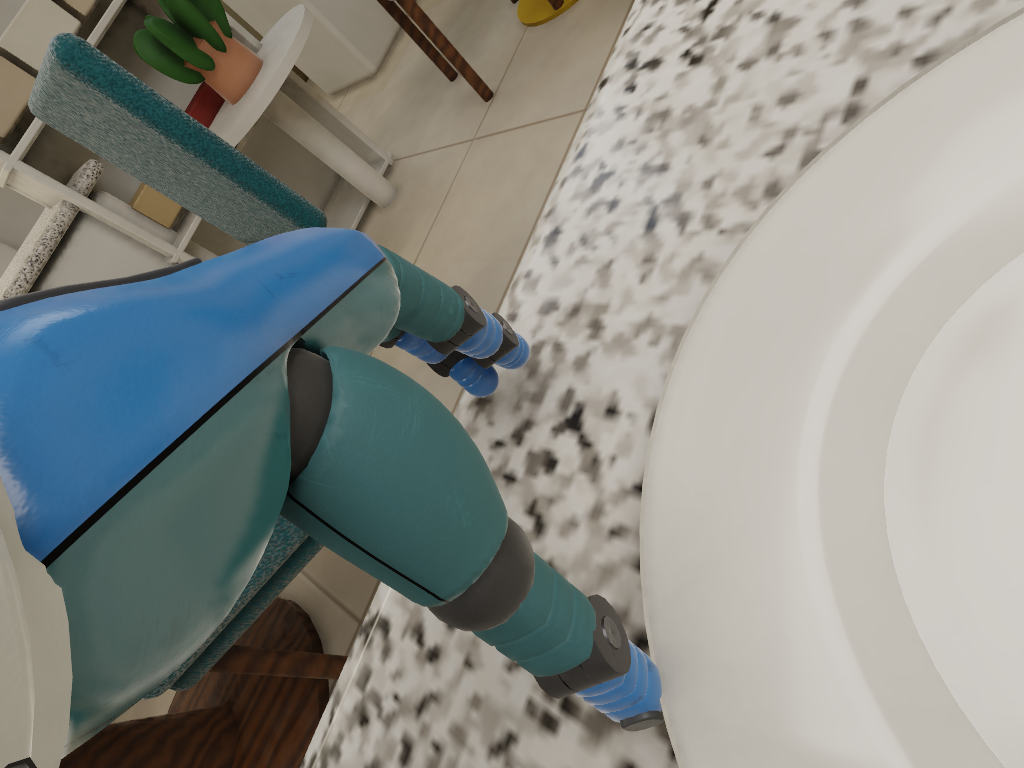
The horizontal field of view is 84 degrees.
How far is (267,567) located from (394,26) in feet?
10.125

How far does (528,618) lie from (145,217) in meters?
2.215

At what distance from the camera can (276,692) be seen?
1345mm

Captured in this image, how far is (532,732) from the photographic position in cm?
16.5

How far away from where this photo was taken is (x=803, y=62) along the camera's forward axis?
204 mm

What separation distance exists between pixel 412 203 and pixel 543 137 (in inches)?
23.66

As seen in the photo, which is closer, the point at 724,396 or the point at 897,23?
the point at 724,396

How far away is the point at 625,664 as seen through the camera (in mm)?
120

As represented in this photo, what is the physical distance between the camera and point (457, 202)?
6.180 feet

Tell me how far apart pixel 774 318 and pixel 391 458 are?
116 millimetres

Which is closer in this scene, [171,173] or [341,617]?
[171,173]

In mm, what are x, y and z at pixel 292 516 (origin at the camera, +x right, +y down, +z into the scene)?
(-33, 20, 86)

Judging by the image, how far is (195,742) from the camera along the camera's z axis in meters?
1.309

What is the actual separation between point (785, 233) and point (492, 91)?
84.85 inches

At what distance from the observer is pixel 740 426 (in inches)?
5.78

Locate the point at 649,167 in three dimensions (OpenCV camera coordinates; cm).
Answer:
(5.6, -8.9, 23.3)

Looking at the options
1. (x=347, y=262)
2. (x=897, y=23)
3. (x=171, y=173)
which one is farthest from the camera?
(x=171, y=173)

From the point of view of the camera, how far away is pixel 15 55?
1596 millimetres

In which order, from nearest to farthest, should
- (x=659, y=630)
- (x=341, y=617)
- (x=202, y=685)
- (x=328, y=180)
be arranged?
(x=659, y=630)
(x=341, y=617)
(x=202, y=685)
(x=328, y=180)

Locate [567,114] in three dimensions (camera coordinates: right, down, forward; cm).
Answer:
(16.5, -80.0, 168.4)

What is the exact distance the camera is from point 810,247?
154 millimetres

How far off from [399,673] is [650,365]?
0.143 metres

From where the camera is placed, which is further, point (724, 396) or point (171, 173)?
point (171, 173)
